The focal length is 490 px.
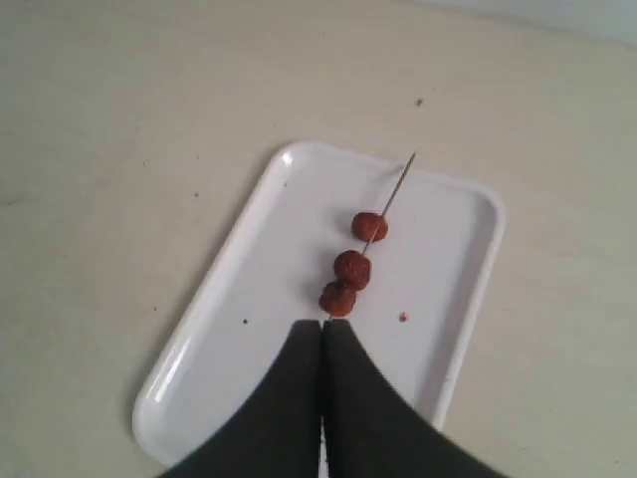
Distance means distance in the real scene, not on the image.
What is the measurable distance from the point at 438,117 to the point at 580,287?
165 mm

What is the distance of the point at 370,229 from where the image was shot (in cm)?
34.9

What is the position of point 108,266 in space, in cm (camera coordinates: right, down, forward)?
(-16.6, 3.8, 39.3)

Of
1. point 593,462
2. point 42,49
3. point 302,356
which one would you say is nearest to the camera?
point 302,356

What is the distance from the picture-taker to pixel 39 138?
0.468 m

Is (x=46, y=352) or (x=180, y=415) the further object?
(x=46, y=352)

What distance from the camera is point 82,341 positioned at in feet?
1.207

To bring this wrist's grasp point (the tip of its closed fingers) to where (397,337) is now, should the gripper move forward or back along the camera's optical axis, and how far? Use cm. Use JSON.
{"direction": "forward", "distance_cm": 20.6}

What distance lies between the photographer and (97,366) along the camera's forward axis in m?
0.357

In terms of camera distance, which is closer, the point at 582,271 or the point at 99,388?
the point at 582,271

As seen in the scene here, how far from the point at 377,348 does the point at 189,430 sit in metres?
0.134

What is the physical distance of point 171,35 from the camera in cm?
49.7

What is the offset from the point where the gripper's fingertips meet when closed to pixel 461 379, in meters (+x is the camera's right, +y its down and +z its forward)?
(0.088, 0.067, 0.188)

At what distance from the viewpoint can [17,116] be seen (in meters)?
0.487

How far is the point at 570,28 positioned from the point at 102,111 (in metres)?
0.420

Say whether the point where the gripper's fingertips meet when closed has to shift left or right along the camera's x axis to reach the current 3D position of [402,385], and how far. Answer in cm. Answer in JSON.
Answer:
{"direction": "right", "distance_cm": 5.2}

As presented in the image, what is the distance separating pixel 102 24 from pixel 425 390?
1.579 ft

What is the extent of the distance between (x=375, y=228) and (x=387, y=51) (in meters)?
0.179

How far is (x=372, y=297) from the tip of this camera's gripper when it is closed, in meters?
0.224

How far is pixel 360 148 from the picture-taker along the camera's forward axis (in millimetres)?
395

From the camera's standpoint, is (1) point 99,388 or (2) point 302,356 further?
(1) point 99,388

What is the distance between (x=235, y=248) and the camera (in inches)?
14.48

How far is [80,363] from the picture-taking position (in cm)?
36.0

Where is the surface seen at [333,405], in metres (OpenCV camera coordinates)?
(0.003, 0.033, 0.086)

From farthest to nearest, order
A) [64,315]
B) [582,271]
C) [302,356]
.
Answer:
[64,315]
[582,271]
[302,356]

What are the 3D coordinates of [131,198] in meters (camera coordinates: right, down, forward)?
(-0.157, -0.017, 0.417)

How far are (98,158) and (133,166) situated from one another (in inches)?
1.51
